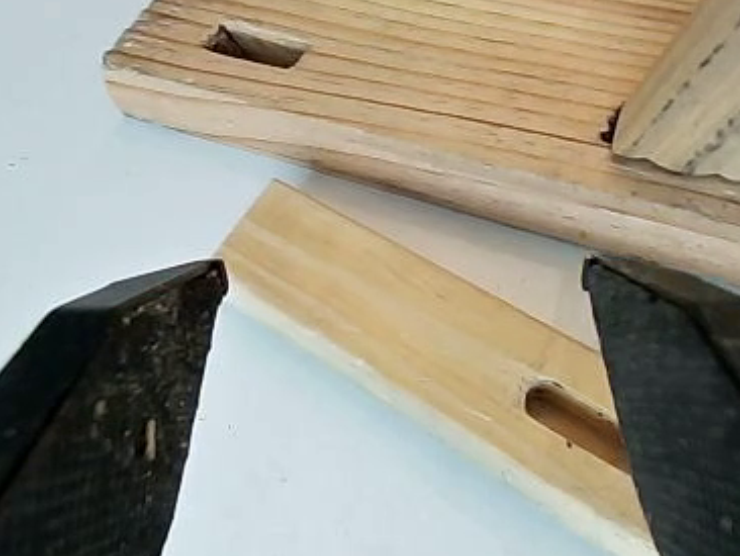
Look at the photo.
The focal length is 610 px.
Q1. between pixel column 573, row 389 and pixel column 674, row 526 which is further from camera
Format: JSON
A1. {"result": "pixel column 573, row 389"}

Q2. Would you say pixel column 338, row 102 is behind the loose leg near column 427, row 348, depth-wise, from the camera's view? Format: JSON
A2. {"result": true}

Q3. Measure how far the loose leg near column 427, row 348 and pixel column 267, row 227 are from each other. (Unit: cm) Format: JSON
A3. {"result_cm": 5.7}

Q4. Please report how much more distance separates the camera from pixel column 245, row 304 than from pixel column 668, row 536. (Unit: cm) Format: JSON
A4. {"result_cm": 9.2}

